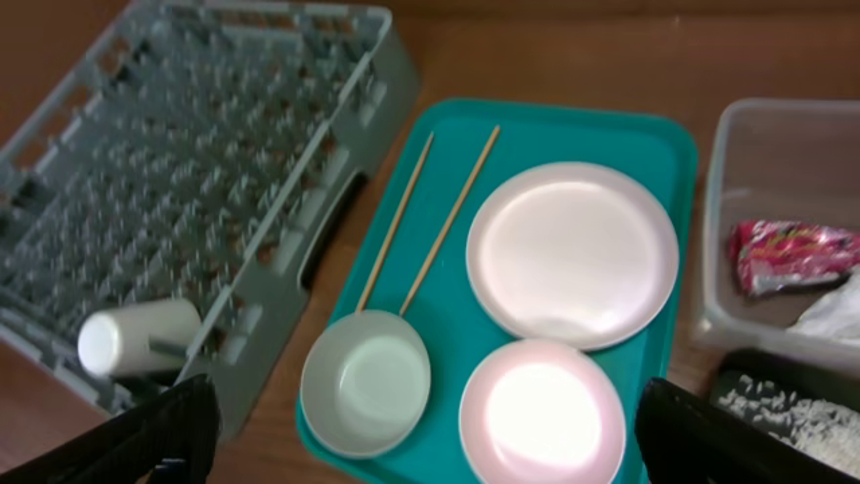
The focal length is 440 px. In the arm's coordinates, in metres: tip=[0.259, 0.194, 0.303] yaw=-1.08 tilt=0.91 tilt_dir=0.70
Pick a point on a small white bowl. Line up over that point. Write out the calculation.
Small white bowl: pixel (366, 374)
Going straight down, the gripper lands at: (520, 439)
Gap right in the image ≈ -0.141 m
Gap up in the image ≈ 0.057 m
Image right, in the arm's axes = (cos(yaw), sin(yaw)) = (cos(-1.08), sin(-1.08)) = (0.471, -0.882)
Image up, in the arm's axes = (-sin(yaw), cos(yaw)) = (0.882, 0.471)
Move = gap right × image right + gap up × image up = -0.141 × (0.471, -0.882) + 0.057 × (0.882, 0.471) = (-0.016, 0.151) m
New position = tip + move = (0.259, 0.194) + (-0.016, 0.151) = (0.243, 0.345) m
Length of the move = √((-0.016)² + 0.151²) = 0.152 m
Lined up before the move (within 0.02 m)? 0.152 ≥ 0.02, so no
